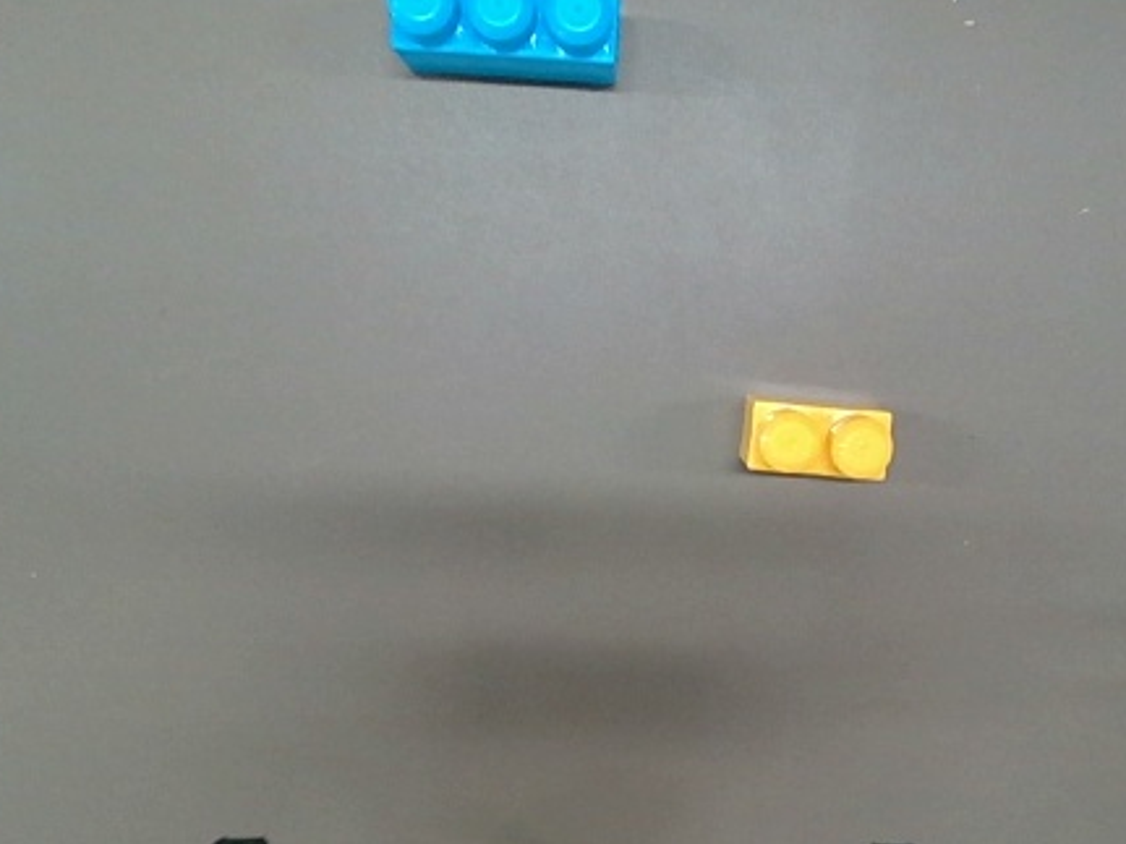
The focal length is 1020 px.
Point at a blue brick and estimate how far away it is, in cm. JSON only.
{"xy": [500, 27], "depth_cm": 41.0}
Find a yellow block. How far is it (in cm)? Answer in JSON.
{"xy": [805, 440], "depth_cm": 44.2}
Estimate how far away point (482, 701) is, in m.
0.51
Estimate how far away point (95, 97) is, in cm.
45.2
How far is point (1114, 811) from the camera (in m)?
0.53
